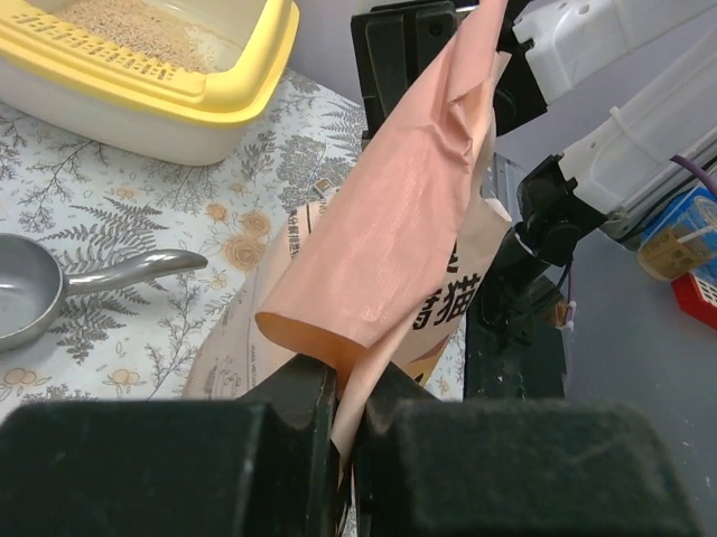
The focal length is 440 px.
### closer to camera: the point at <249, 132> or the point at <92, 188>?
point at <92, 188>

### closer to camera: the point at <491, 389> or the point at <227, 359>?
point at <227, 359>

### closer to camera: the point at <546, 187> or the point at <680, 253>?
point at <546, 187>

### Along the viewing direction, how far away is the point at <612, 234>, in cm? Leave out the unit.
75.8

